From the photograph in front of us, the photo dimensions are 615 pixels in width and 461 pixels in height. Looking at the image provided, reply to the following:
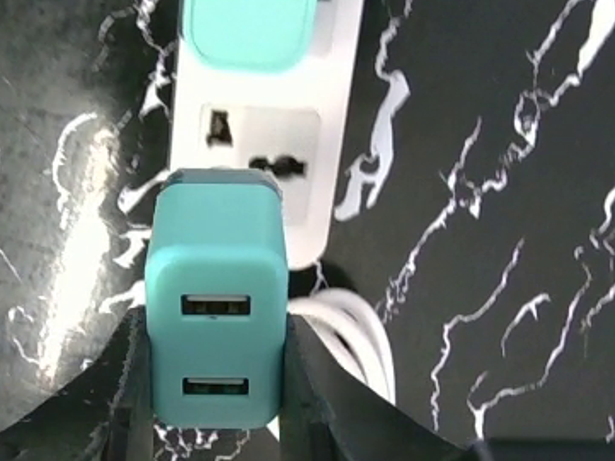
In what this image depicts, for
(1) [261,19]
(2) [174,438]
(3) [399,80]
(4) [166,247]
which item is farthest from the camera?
(2) [174,438]

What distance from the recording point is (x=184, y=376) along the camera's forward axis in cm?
12.4

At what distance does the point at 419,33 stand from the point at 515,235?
3.21 inches

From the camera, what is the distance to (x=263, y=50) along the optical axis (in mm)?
141

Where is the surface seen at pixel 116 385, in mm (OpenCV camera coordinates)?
(-28, 23, 97)

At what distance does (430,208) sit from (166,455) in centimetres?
13.5

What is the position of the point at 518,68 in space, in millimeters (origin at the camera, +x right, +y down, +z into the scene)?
(69, -54, 231)

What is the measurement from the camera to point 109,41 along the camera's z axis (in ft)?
0.661

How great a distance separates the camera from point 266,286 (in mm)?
117

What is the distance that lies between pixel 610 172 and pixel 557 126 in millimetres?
28

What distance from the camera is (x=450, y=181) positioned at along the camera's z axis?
0.784ft

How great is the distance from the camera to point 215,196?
130 millimetres

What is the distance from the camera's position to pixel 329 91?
189 millimetres

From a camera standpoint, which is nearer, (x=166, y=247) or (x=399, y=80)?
(x=166, y=247)

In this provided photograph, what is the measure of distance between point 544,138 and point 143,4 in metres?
0.142

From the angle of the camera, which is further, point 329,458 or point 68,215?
point 68,215

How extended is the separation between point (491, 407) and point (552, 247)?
6.8 cm

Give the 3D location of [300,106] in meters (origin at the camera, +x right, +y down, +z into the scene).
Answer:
(-0.002, -0.035, 0.189)

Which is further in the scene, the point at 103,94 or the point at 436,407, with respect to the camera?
the point at 436,407

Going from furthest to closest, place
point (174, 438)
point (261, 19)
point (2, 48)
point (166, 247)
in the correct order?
point (174, 438)
point (2, 48)
point (261, 19)
point (166, 247)

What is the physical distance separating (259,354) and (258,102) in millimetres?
86

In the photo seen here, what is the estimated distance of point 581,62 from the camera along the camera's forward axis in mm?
235

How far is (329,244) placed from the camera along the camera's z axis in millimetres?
237
